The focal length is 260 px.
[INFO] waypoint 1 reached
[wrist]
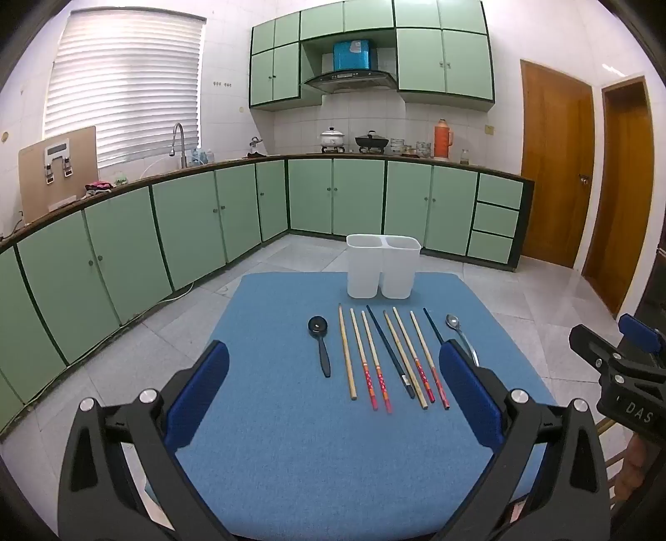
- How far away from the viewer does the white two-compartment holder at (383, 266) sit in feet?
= 1.7
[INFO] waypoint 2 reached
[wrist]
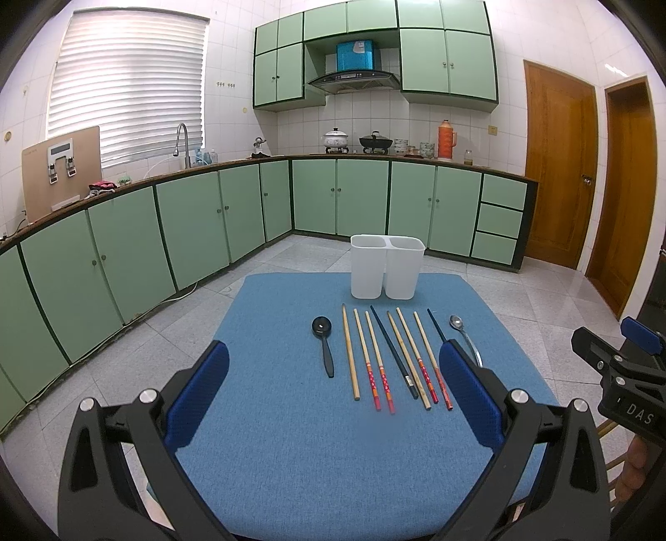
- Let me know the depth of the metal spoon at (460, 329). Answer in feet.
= 1.4
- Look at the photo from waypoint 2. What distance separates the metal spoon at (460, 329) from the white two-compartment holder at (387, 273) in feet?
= 0.6
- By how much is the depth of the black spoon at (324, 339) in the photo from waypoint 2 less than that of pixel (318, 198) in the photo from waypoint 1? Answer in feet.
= 5.9
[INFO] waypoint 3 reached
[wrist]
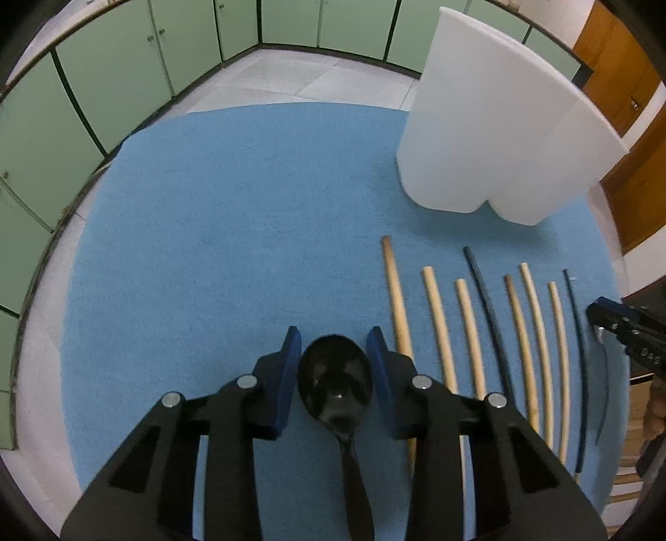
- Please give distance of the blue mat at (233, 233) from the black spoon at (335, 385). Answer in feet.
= 0.3
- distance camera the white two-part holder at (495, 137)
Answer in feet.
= 0.3
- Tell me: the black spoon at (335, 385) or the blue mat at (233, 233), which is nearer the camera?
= black spoon
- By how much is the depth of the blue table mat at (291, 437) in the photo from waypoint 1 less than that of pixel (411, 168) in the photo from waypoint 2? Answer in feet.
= 5.0
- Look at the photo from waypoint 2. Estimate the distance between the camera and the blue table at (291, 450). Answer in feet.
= 0.8
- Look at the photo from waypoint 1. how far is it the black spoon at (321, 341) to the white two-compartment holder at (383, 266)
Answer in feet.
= 0.7
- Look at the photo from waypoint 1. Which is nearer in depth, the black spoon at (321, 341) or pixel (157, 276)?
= black spoon at (321, 341)
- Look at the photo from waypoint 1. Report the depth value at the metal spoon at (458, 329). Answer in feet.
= 1.4
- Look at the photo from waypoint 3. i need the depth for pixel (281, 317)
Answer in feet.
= 0.4
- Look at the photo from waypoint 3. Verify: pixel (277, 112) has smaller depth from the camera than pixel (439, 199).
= No.
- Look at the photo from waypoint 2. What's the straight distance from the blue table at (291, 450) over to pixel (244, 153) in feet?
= 8.7
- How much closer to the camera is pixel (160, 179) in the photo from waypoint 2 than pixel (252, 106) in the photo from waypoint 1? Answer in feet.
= 3.5
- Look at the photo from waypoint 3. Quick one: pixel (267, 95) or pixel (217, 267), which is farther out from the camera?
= pixel (267, 95)
